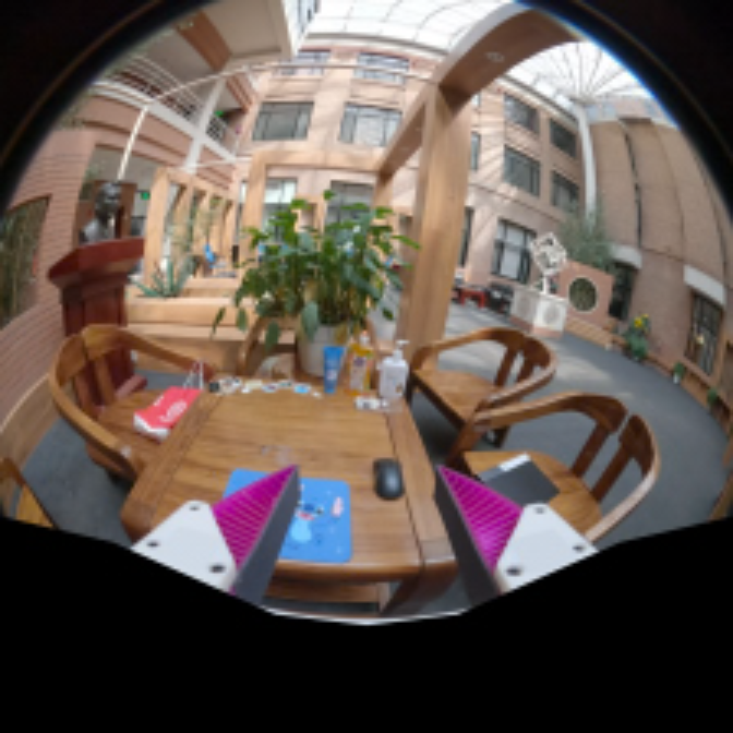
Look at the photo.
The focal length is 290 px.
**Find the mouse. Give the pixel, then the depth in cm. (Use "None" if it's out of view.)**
(387, 479), 57 centimetres

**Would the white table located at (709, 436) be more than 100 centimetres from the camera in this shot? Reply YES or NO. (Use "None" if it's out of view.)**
None

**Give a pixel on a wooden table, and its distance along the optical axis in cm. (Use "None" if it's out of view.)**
(279, 436), 70 centimetres

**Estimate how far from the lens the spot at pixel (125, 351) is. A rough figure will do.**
146 centimetres

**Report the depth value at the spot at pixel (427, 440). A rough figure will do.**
175 centimetres

